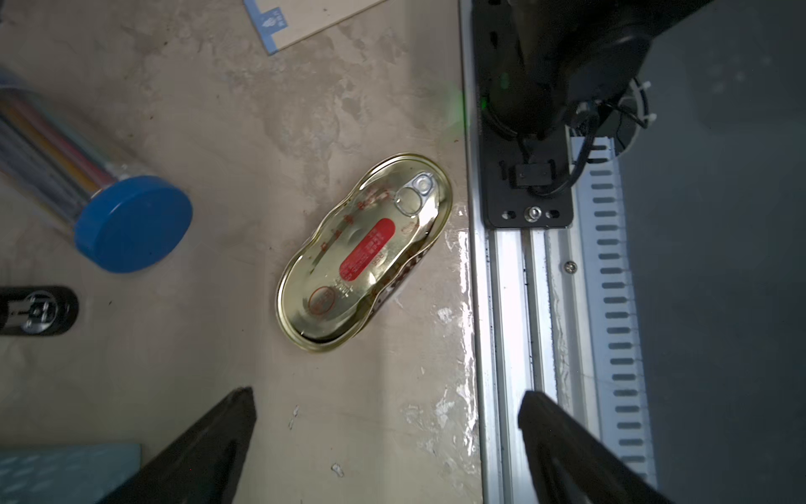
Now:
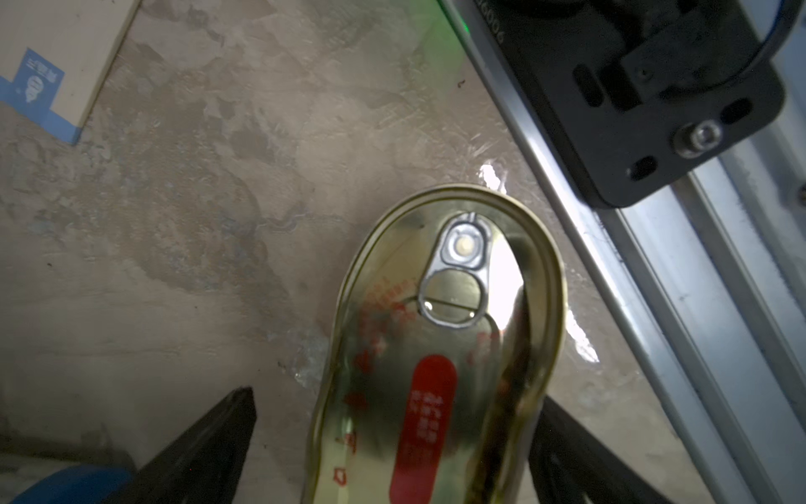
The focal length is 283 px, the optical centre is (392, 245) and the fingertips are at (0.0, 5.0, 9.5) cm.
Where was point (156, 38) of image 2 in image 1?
[336, 39]
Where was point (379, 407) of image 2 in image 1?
[357, 227]
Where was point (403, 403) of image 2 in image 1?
[367, 231]
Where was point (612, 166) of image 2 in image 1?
[498, 207]
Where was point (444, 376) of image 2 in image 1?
[389, 230]
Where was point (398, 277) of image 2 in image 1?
[392, 182]
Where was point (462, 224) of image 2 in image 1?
[425, 176]
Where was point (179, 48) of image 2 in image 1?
[344, 50]
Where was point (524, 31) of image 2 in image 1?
[490, 137]
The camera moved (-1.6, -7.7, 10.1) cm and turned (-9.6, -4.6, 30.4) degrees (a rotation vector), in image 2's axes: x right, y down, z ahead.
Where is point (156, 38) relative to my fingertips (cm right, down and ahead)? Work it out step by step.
Same point in image 1: (336, 39)
Lens distortion: small, but non-square pixels can throw off triangulation
Depth ≈ 12.2 cm
Right of the camera ≈ -10.2 cm
Down from the camera ≈ -8.4 cm
Offset = (right, down, depth) − fingertips = (-10.2, -8.4, 12.2) − (0.0, 5.0, 9.5) = (-10.2, -13.4, 2.7) cm
Between the fingers? no
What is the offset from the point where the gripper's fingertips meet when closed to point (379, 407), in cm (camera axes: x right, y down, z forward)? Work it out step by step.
Same point in image 1: (357, 227)
Lens distortion: small
With the camera's turn undone = (357, 227) rotated by (9.6, 4.6, -30.4) degrees = (362, 196)
Parallax in y = 196 − 407 = -211 px
Pixels from centre = 196 − 245 = -49 px
Depth = (focal length × move down − pixels from centre × move ahead) ÷ parallax = (283 × (-7.7) − (-49) × 10.1) ÷ (-211) = (-2179.1 − (-494.9)) ÷ (-211) = -1684.2 ÷ (-211) = 8.0 cm
Right of the camera ≈ -0.4 cm
Down from the camera ≈ 4.3 cm
Offset = (right, down, depth) − fingertips = (-0.4, 4.3, 8.0) − (0.0, 5.0, 9.5) = (-0.4, -0.7, -1.5) cm
Between the fingers? maybe
